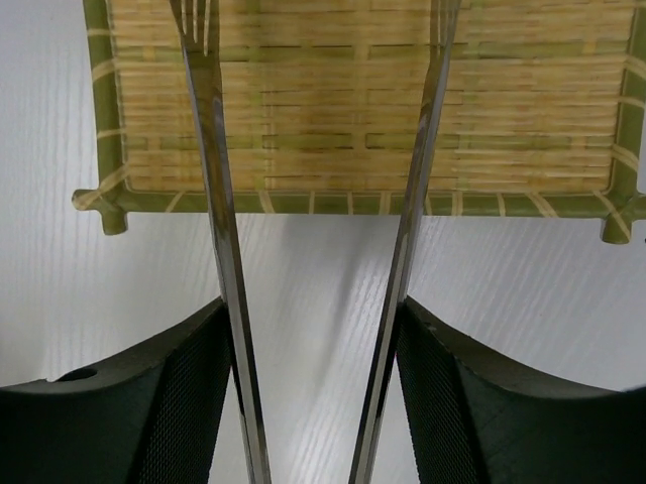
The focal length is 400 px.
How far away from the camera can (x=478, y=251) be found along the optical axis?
0.180m

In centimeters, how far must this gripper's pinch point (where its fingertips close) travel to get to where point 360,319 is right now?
5.3

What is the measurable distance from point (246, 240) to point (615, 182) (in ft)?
0.496

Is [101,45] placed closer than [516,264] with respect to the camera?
Yes

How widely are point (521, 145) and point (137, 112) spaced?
15.3 centimetres

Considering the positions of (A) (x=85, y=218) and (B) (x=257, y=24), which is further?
(A) (x=85, y=218)

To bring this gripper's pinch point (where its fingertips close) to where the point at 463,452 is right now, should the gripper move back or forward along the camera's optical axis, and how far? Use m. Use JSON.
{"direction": "back", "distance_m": 0.073}

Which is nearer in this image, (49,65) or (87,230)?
(49,65)

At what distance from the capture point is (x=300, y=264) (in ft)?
0.614

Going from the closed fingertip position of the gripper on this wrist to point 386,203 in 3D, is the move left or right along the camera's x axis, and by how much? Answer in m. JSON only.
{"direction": "right", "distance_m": 0.030}

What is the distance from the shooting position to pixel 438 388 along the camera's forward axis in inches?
3.65

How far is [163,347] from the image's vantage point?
3.62 inches

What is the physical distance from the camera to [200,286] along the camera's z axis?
0.194 metres

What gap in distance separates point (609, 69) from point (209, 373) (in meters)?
0.174

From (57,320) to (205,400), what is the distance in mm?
148

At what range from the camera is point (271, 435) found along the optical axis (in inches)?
8.74

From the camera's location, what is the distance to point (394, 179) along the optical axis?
0.164 meters

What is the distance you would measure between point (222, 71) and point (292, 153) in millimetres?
42

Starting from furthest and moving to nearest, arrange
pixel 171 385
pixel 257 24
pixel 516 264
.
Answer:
pixel 516 264 → pixel 257 24 → pixel 171 385

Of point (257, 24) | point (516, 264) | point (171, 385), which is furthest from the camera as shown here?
point (516, 264)

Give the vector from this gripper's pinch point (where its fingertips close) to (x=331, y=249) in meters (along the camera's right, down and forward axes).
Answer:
(0.008, -0.018, 0.035)

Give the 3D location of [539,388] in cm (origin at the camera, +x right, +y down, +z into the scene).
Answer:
(3.6, 2.4, 6.6)

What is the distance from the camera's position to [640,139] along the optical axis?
0.144 metres

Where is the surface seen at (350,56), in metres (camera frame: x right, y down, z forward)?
(0.011, -0.074, 0.153)

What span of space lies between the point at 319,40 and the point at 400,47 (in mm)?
31

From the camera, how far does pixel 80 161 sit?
0.178m

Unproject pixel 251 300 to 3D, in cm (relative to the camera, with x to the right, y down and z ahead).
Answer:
(-3.5, 2.7, 19.5)
